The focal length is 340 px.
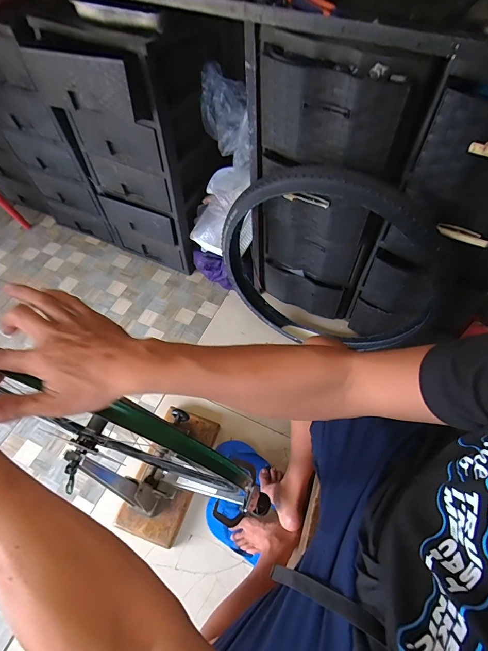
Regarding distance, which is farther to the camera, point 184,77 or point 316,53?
point 184,77

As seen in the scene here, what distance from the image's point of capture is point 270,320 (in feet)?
4.134

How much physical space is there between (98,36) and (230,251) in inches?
23.63

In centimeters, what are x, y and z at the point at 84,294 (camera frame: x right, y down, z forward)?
(-66.3, -12.1, 147.6)

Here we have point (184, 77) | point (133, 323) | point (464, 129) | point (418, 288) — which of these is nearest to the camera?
point (464, 129)

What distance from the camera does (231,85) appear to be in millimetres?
1101

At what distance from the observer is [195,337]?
4.351 ft

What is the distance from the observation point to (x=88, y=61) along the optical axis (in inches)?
34.77

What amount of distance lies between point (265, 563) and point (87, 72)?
48.62 inches

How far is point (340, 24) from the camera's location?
62.0 centimetres

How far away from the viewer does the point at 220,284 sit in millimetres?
1417

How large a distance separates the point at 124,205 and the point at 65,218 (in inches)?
19.81

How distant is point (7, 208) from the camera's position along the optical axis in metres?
1.572

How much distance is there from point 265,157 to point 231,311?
24.12 inches

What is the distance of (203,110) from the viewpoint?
44.20 inches

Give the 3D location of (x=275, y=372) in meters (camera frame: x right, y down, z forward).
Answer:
(0.033, 0.051, 0.350)

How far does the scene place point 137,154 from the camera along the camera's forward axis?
3.596 feet

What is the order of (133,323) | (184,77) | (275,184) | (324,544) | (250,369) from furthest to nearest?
(133,323) > (184,77) > (275,184) > (324,544) > (250,369)

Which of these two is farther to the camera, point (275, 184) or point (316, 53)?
point (275, 184)

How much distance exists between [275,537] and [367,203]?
2.643 ft

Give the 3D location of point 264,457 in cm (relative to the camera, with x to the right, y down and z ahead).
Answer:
(6.4, 41.7, 104.2)

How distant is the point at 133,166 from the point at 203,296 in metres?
0.510

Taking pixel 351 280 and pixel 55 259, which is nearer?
pixel 351 280
